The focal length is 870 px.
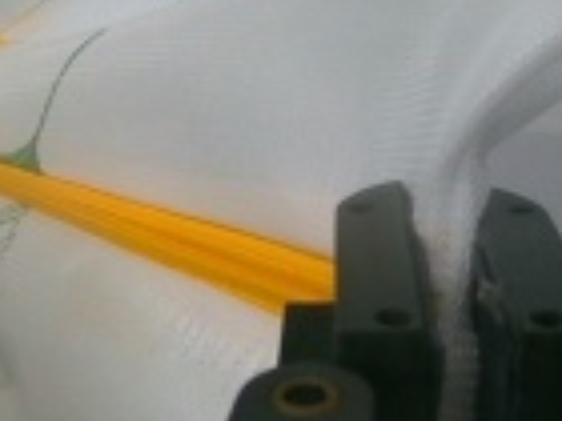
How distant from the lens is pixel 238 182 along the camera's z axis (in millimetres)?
179

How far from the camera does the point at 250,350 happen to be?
0.171 m

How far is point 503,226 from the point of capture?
0.099m

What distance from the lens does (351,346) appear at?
0.260 feet

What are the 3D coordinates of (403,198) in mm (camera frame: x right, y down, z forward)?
(16, -2, 110)

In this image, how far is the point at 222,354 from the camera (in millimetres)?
175

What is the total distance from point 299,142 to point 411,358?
9.3 cm

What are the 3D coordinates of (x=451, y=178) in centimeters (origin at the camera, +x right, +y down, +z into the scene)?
(2.2, -0.4, 11.3)

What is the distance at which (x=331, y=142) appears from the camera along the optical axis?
6.38 inches

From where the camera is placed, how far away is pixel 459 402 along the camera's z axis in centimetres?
9.0

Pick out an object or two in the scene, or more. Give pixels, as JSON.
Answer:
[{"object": "orange strip", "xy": [90, 214]}]

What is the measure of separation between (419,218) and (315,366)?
3.7 centimetres

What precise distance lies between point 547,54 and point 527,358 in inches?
2.30

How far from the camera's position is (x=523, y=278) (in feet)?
0.282
